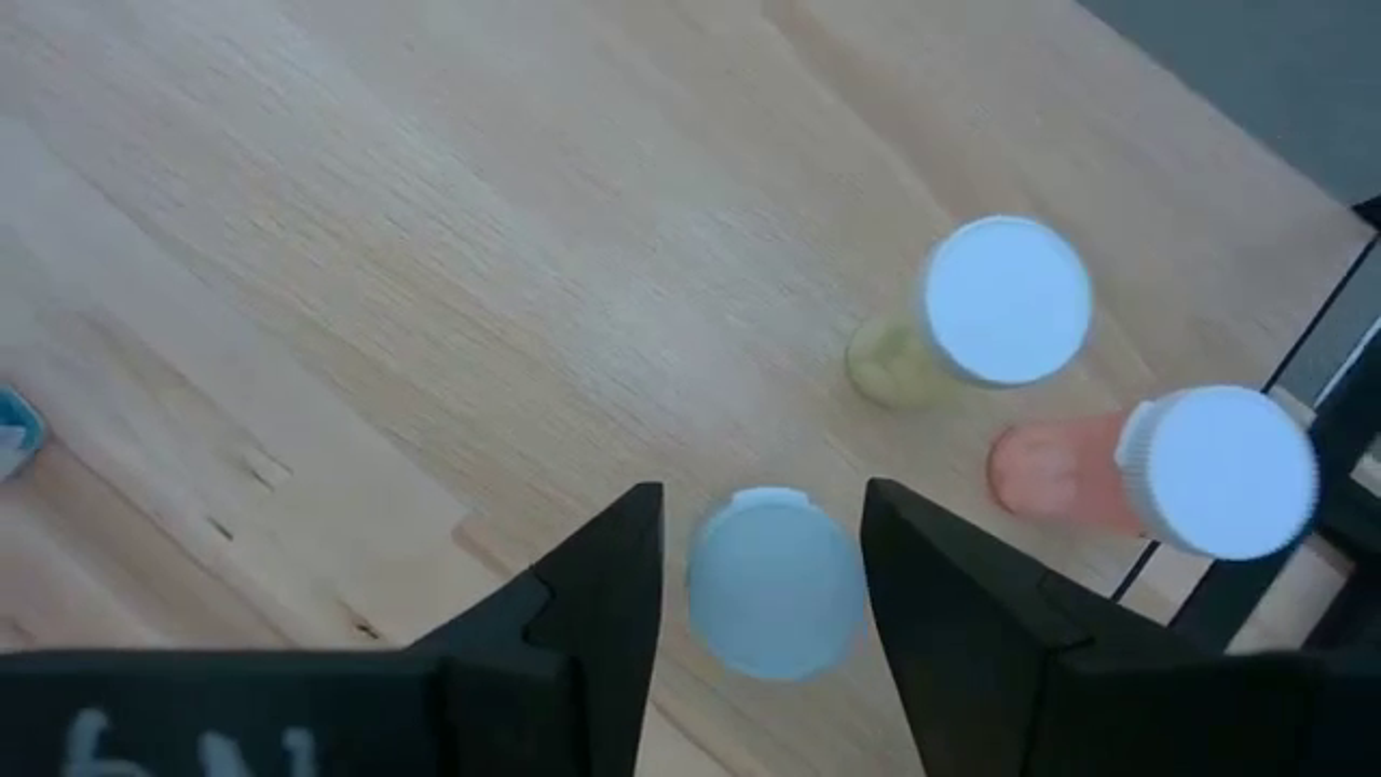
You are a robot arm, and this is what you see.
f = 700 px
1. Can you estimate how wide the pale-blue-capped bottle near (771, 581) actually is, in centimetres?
Approximately 2.5 centimetres.
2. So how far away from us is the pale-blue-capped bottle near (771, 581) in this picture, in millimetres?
Around 99 millimetres.
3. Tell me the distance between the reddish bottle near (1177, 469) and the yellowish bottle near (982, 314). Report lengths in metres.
About 0.038 metres.
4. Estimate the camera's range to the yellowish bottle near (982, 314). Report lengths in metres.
0.105 metres, roughly.
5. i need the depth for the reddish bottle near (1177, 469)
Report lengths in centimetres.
10.5 centimetres, roughly.
